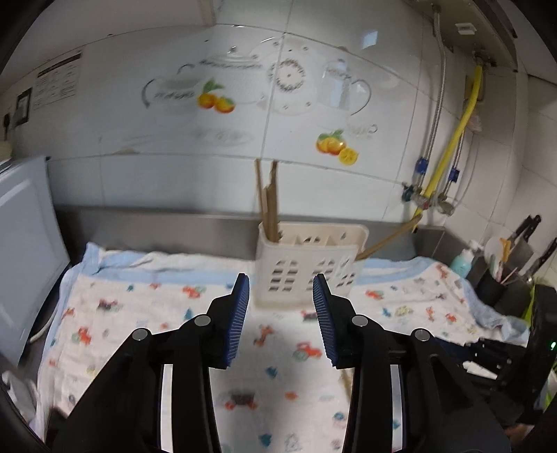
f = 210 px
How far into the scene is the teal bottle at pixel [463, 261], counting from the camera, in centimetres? 45.3
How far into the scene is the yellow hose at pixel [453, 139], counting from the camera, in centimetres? 37.4
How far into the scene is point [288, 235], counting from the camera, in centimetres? 35.4
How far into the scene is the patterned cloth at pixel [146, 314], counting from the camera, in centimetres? 28.2
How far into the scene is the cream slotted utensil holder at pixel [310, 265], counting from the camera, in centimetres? 31.7
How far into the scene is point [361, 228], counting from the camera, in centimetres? 37.7
